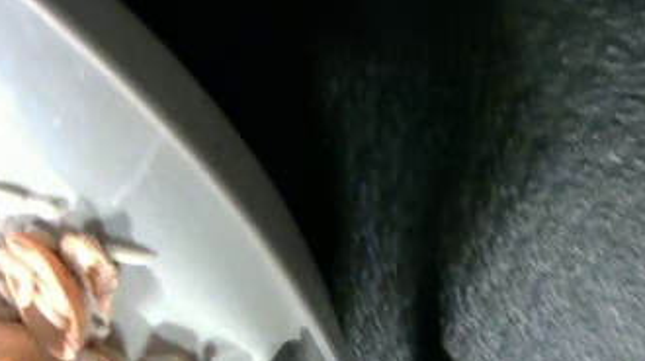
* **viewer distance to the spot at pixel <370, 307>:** 3.7 inches
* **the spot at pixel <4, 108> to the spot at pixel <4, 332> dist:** 1.4 inches
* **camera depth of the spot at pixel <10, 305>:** 3.7 inches
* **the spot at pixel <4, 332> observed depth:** 3.8 inches
